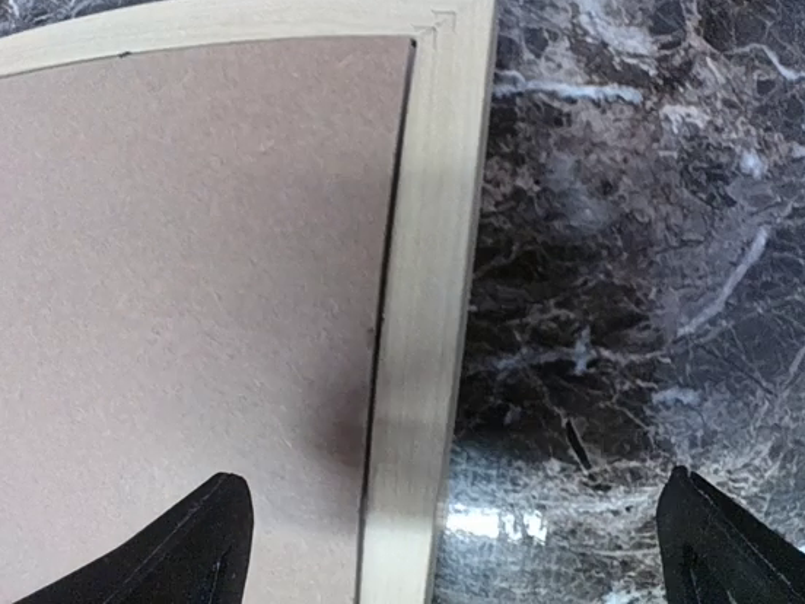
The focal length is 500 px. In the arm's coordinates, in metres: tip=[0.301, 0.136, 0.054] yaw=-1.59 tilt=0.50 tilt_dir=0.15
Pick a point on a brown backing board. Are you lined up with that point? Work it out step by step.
Brown backing board: at (196, 194)
Where the gripper would land: (470, 441)
Gap right in the picture ~ -0.074 m
Gap up in the picture ~ 0.070 m
Picture right, in the arm's axes = (cos(yaw), sin(yaw)) = (cos(-1.59), sin(-1.59)) = (-0.019, -1.000)
Picture up, in the arm's axes = (-sin(yaw), cos(yaw)) = (1.000, -0.019)
Move = gap right * picture right + gap up * picture up = -0.074 * (-0.019, -1.000) + 0.070 * (1.000, -0.019) = (0.071, 0.073) m
Target = tip + move = (0.301, 0.136) + (0.071, 0.073) = (0.372, 0.209) m
Length of the move = sqrt(0.071**2 + 0.073**2) = 0.102 m
Lined up (within 0.02 m)? 0.102 >= 0.02, so no
